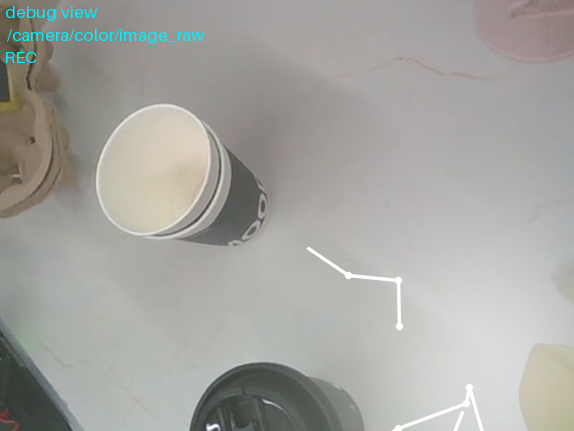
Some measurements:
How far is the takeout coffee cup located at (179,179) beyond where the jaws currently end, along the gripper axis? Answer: 0.315 meters ahead.
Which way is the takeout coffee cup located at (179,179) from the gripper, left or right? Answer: The answer is left.
